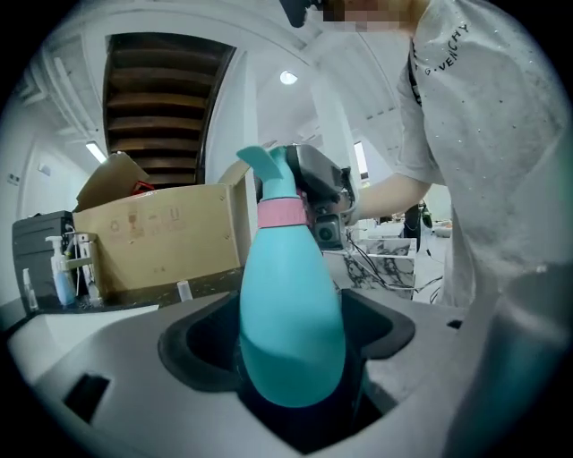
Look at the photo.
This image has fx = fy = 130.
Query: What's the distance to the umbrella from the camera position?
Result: Not found.
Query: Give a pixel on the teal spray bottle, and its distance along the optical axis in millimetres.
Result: (288,286), 63mm
